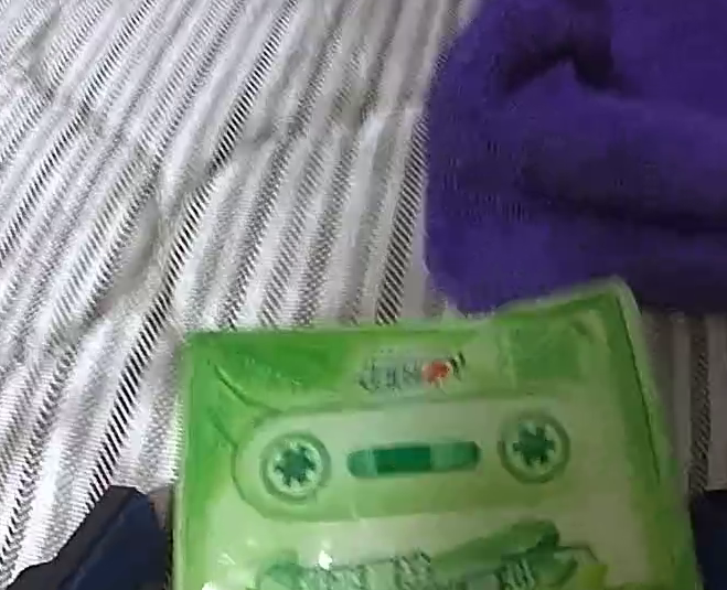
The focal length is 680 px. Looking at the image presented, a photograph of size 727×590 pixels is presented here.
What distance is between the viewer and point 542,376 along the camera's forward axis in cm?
9.4

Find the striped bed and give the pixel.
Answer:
(12,204)

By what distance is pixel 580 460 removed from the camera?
0.289 ft

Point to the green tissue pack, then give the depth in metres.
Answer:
(431, 480), 0.089 metres

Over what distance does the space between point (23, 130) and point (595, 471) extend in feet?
0.552

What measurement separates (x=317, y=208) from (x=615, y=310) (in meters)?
0.072

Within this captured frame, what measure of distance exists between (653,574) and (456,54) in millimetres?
84

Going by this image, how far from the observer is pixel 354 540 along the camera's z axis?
8.7cm

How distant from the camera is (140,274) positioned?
5.66 inches

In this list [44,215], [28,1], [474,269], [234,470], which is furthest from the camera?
[28,1]

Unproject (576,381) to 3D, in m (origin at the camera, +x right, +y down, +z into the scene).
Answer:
(0.031, 0.012, 0.094)

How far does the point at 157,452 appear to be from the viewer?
12.2cm

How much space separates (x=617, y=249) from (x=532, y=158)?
1.08 inches

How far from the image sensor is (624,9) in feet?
0.565

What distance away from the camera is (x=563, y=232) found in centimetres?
12.2

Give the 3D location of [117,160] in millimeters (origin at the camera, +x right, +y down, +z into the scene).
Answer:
(-63, -34, 162)

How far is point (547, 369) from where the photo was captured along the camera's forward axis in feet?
0.312

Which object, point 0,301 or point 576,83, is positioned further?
point 0,301
